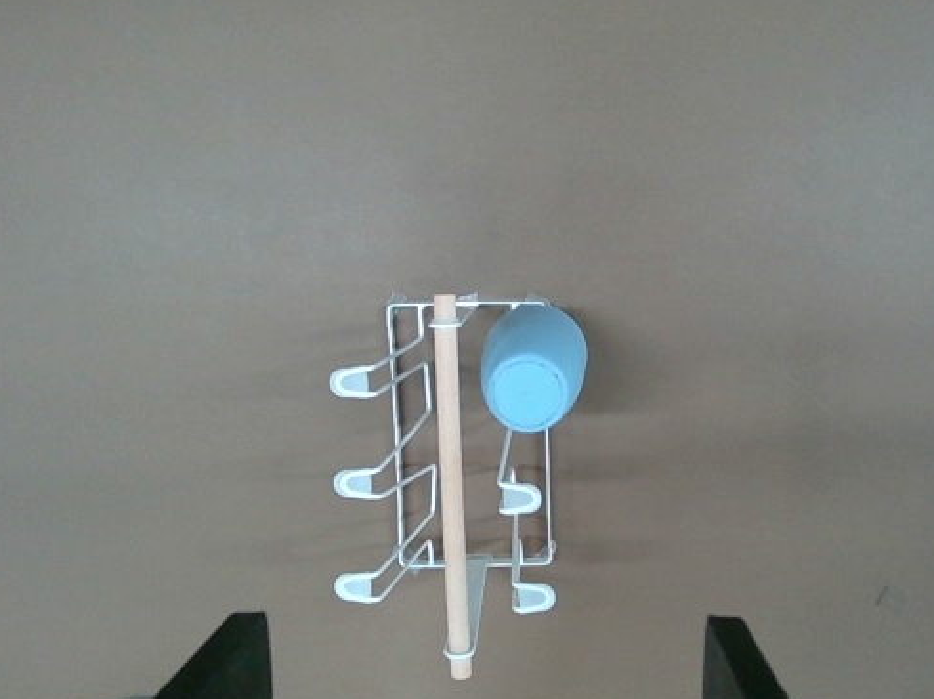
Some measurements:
The forward offset of the cup from the gripper's fingertips along the tool axis is 0.305 m.
You point straight at the cup after moving 0.011 m to the right and 0.043 m up.
